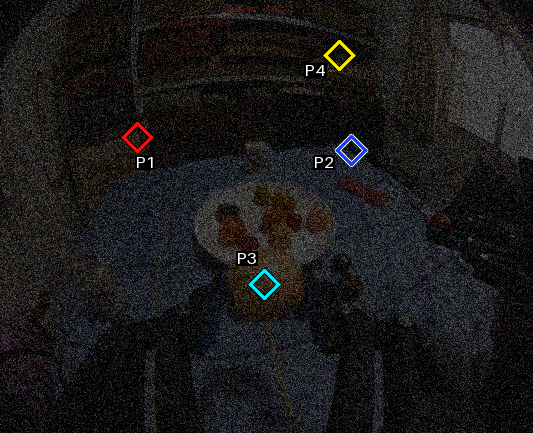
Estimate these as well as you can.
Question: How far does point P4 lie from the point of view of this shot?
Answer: 1224 millimeters

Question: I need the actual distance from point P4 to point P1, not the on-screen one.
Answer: 1691 millimeters

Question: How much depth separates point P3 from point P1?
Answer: 955 millimeters

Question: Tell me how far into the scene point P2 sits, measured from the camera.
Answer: 1503 millimeters

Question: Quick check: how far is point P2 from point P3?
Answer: 1692 millimeters

